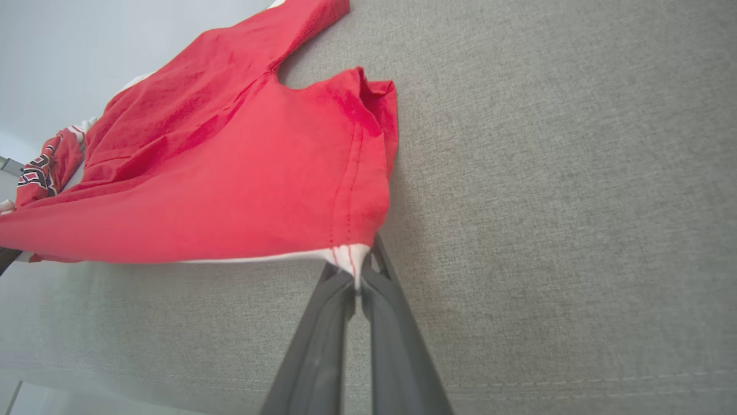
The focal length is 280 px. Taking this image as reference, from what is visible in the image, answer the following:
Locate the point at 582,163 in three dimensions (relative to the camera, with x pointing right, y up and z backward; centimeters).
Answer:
(10.0, 3.1, -13.1)

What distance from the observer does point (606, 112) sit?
0.13 metres

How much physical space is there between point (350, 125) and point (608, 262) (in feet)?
0.52

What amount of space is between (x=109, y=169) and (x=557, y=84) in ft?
1.18

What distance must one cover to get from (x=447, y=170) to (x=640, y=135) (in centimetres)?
8.7

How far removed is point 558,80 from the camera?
14.7 centimetres

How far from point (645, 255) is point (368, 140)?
149mm

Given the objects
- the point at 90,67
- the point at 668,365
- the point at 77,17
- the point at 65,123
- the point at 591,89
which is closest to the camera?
the point at 668,365

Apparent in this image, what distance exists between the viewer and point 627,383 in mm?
109

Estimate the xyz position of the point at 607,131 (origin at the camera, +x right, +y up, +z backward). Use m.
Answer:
(0.112, 0.046, -0.130)

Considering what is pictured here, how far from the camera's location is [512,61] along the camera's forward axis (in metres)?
0.16

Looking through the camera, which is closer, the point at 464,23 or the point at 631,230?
the point at 631,230

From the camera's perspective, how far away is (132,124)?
0.27m

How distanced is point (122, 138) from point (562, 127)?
1.187 ft

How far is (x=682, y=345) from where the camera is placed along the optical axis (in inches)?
4.10

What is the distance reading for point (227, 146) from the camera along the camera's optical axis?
8.54 inches

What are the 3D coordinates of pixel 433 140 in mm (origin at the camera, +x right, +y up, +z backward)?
(37, 52, -165)

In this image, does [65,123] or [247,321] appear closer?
[247,321]

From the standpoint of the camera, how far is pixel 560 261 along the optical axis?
127 mm

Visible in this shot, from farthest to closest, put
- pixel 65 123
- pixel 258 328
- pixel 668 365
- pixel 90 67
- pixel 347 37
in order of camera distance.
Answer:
1. pixel 65 123
2. pixel 90 67
3. pixel 347 37
4. pixel 258 328
5. pixel 668 365

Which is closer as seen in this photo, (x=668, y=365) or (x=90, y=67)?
(x=668, y=365)

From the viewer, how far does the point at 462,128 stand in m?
0.16

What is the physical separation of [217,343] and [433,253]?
6.33 inches
